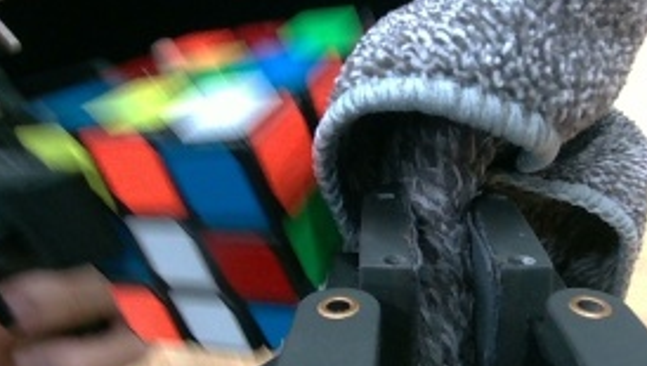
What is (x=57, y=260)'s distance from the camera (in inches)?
4.11

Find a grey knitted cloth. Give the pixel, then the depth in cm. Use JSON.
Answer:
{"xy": [506, 79], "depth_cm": 8.1}

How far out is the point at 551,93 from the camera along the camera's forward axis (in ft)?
0.28

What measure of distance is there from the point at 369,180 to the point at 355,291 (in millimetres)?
37

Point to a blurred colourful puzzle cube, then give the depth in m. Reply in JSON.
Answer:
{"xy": [204, 166], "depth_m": 0.088}

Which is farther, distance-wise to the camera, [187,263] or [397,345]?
[187,263]

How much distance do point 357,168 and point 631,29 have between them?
2.43 inches

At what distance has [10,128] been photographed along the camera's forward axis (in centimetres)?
17.8

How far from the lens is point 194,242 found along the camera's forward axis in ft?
0.32

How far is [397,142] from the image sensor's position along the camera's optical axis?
9.8 centimetres

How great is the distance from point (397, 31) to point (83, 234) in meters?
0.07

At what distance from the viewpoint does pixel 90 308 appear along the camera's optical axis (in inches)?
7.58

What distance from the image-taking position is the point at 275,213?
0.09 m

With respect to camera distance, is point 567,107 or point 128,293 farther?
point 128,293

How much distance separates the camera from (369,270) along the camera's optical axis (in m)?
0.07

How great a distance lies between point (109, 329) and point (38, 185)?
12.5cm

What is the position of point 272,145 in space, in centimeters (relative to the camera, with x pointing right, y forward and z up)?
(-0.8, 9.0, 0.6)

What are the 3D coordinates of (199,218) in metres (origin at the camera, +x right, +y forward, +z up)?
(-0.021, 0.094, -0.006)
